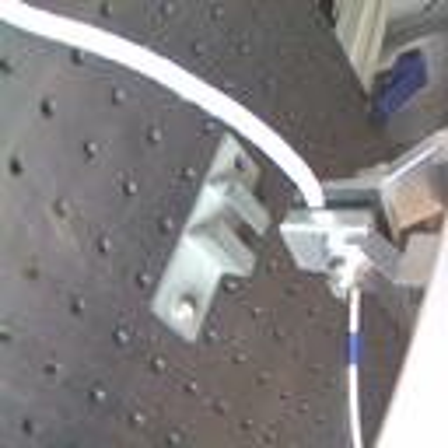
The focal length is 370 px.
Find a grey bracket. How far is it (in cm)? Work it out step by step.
Position in the image: (208, 246)
Opposite edges: (187, 228), (254, 258)
Apparent size = √((254 − 187)² + (258 − 228)²) = 73 px
Actual size ≈ 3.6 cm
Depth = focal length × actual size ÷ apparent size = 370 × 3.6 ÷ 73 = 18.2 cm
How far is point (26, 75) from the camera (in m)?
0.15
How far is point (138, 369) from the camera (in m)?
0.18
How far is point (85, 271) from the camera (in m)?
0.17
